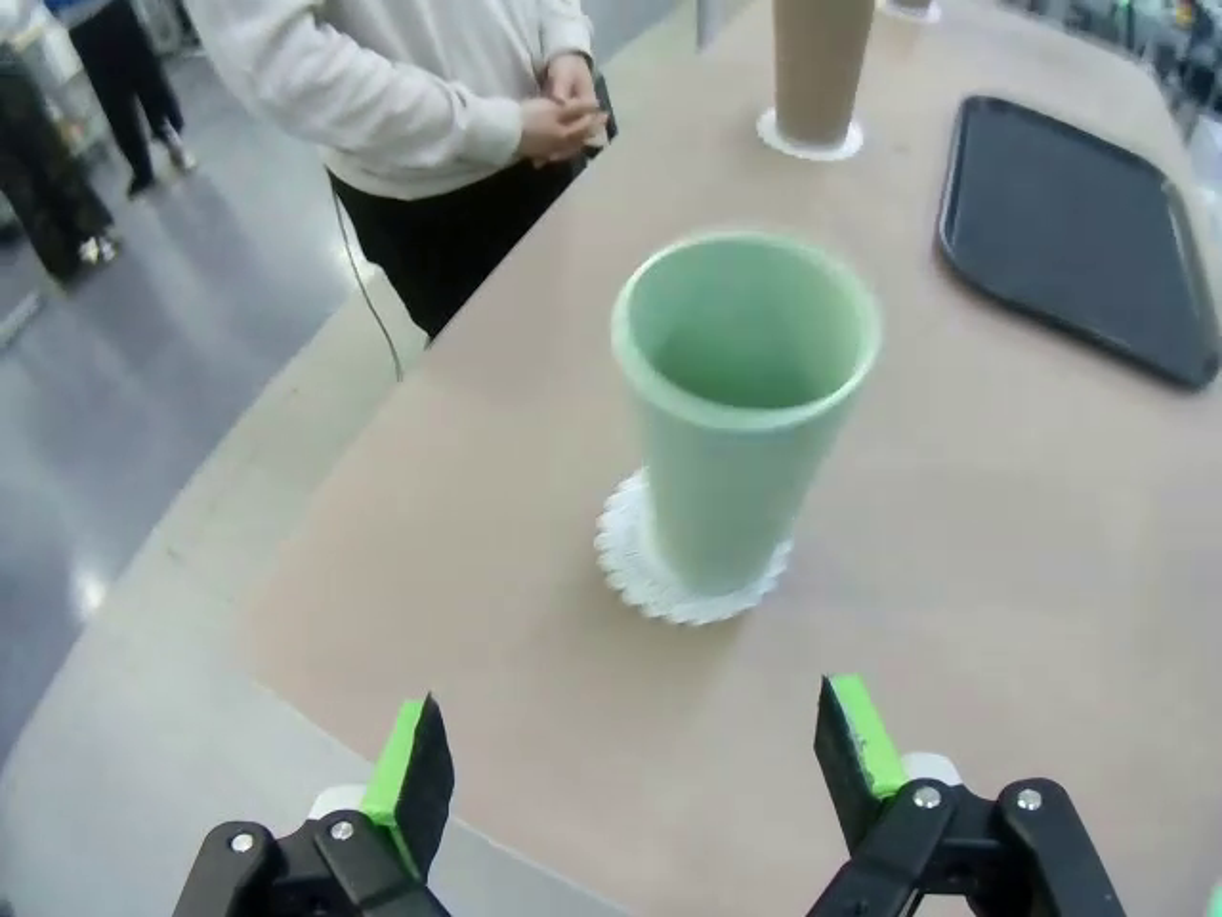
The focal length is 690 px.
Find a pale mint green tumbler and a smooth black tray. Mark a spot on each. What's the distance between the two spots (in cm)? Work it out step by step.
Pale mint green tumbler: at (745, 333), depth ≈ 27.4 cm
Smooth black tray: at (1058, 220), depth ≈ 47.7 cm
Gap across the image ≈ 36.2 cm
Depth gap = 47.7 − 27.4 = 20.3 cm
Total distance = √(gap across the image² + depth gap²) = √(36.2² + 20.3²) = 41.5 cm
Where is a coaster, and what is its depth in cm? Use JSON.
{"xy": [631, 562], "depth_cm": 35.5}
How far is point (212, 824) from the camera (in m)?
1.072
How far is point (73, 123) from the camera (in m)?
2.609
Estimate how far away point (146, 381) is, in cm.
173.6
